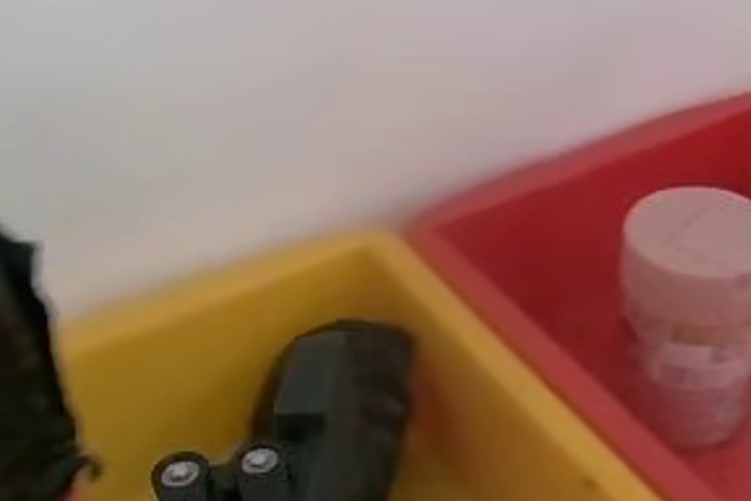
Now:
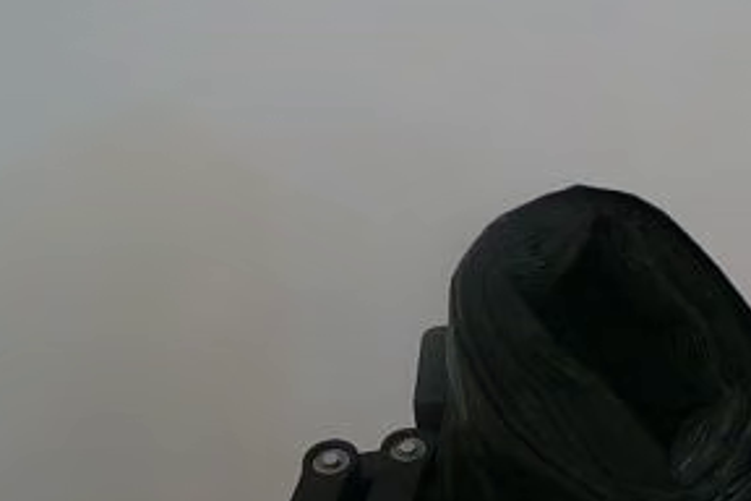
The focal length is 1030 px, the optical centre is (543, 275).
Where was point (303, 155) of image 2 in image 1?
out of view
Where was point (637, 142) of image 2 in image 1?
out of view
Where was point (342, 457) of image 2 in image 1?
on the gripper
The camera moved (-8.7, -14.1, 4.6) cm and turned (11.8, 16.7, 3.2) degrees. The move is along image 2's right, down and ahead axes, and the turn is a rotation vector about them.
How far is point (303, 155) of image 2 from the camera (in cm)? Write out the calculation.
Match in image 1: out of view, so can't triangulate
Depth by eye ≈ 19.9 cm
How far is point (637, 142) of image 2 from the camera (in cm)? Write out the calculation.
Match in image 1: out of view, so can't triangulate
Depth by eye ≈ 29.8 cm
